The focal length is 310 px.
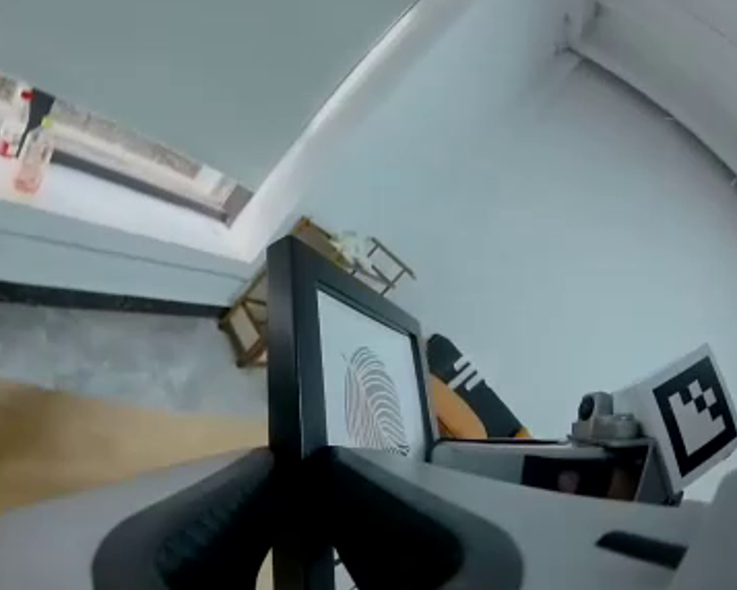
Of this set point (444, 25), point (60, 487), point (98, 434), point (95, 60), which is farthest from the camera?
point (444, 25)

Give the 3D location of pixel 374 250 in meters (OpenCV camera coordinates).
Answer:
(0.046, -0.302, 2.130)

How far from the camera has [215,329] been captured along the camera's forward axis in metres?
1.485

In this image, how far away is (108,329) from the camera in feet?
3.083

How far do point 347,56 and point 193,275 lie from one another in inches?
46.05

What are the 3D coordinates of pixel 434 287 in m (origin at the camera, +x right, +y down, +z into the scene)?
(0.474, -0.052, 2.263)

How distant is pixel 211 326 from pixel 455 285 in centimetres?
161.7

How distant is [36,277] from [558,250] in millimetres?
2676

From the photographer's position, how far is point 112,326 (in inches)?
37.89

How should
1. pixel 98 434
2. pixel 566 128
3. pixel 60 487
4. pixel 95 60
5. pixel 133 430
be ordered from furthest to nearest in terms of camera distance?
pixel 566 128, pixel 95 60, pixel 133 430, pixel 98 434, pixel 60 487

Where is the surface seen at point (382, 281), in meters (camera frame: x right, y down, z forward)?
(0.085, -0.078, 1.821)

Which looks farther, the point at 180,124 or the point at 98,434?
the point at 180,124

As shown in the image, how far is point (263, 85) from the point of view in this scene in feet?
3.300

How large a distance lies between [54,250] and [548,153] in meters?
2.743

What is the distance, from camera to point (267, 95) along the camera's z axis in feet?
3.443

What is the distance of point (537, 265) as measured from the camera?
2027 mm

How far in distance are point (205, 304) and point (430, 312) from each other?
4.959 ft

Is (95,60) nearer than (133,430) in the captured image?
No

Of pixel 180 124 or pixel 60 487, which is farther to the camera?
pixel 180 124

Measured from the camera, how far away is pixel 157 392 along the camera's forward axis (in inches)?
37.43

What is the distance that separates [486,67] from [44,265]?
219.0cm

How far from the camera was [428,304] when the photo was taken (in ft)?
7.450

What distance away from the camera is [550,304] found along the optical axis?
1986 mm
